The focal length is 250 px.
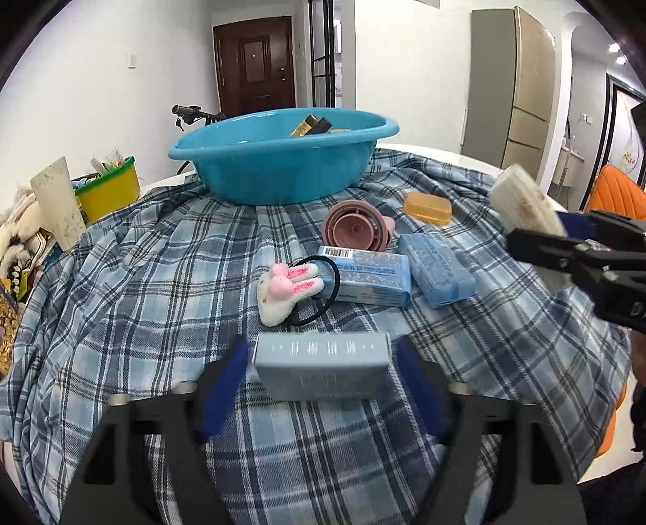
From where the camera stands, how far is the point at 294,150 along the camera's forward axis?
20.7 cm

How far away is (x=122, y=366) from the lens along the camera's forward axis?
13.4 cm

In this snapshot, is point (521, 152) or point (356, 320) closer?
point (356, 320)

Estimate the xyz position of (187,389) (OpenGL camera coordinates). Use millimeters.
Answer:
(-47, -40, -70)

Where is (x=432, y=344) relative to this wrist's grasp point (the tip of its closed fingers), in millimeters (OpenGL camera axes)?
(78, -16, -28)

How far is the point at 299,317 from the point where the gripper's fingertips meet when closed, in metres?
0.048

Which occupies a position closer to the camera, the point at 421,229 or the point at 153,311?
the point at 153,311

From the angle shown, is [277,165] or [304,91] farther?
[304,91]

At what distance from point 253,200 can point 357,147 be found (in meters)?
0.141

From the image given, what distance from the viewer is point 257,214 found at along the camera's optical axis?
281 mm

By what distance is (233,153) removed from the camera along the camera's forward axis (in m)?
0.203

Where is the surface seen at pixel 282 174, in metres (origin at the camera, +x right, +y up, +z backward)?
(-0.043, 0.106, -0.252)

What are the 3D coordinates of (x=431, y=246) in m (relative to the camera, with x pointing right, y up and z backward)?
(0.095, 0.023, -0.202)

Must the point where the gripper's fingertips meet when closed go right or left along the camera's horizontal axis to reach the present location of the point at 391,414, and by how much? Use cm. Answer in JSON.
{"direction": "right", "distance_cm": 4.0}

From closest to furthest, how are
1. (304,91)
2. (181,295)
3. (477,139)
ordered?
(181,295), (477,139), (304,91)

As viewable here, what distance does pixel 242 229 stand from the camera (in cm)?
26.9

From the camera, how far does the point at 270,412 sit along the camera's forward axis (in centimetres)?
12.8

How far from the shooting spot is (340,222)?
0.692ft

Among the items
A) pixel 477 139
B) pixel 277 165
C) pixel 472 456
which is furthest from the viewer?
pixel 477 139

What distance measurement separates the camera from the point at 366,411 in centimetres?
12.8

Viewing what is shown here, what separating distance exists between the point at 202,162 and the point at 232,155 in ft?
0.231

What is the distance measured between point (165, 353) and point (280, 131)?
46.2cm

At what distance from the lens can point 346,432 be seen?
0.119 m

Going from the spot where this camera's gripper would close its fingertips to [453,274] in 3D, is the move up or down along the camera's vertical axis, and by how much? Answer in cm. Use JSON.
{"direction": "up", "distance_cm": 3.3}

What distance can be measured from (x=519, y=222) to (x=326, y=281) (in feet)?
0.444

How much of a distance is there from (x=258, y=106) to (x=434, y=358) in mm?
4218

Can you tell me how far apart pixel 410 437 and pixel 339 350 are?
74 mm
